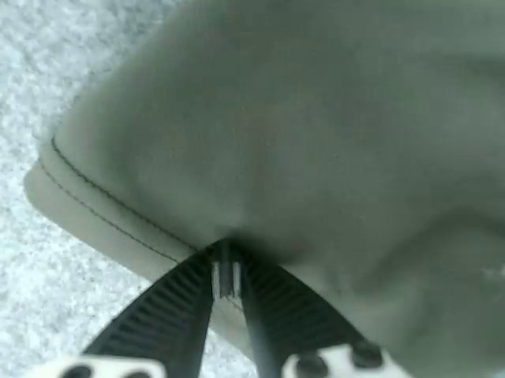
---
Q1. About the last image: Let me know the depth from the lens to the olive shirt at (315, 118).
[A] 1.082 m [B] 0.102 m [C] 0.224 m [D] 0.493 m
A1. B

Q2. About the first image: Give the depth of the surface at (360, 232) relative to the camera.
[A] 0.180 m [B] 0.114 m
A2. B

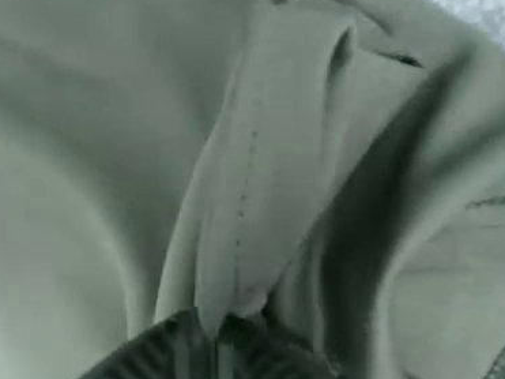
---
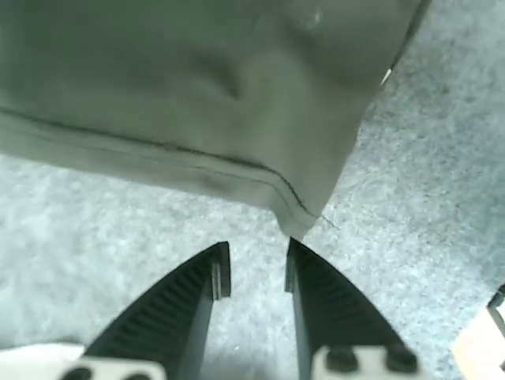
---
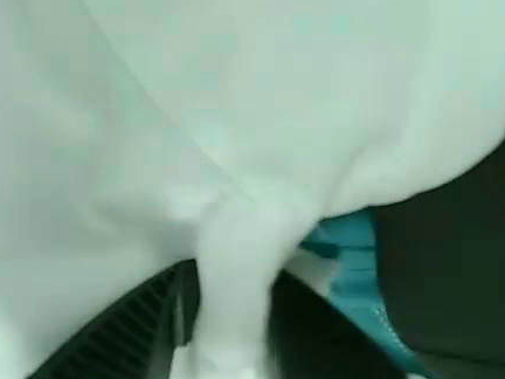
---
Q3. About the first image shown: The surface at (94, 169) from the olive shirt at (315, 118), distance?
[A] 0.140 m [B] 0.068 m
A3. B

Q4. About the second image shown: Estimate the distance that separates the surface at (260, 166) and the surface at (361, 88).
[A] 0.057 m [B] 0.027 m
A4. B

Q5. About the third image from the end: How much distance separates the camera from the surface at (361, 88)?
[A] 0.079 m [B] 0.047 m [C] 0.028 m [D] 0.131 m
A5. D

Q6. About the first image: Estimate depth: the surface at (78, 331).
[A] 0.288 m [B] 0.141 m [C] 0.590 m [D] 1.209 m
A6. B

